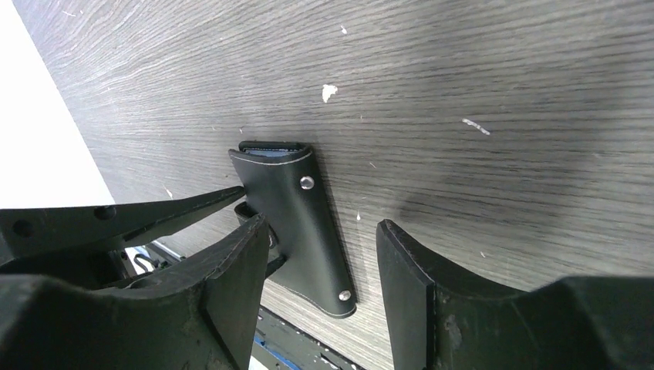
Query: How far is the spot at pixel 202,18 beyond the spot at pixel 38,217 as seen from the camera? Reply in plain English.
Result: Just about 0.048 metres.
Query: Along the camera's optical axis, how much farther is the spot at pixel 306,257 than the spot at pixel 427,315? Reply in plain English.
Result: It's 0.115 metres deeper.
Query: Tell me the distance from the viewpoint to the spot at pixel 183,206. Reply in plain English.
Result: Approximately 0.188 metres.
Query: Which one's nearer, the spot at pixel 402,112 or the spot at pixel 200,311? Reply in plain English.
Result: Should be the spot at pixel 200,311.
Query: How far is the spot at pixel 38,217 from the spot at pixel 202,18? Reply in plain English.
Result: They're about 0.128 metres apart.
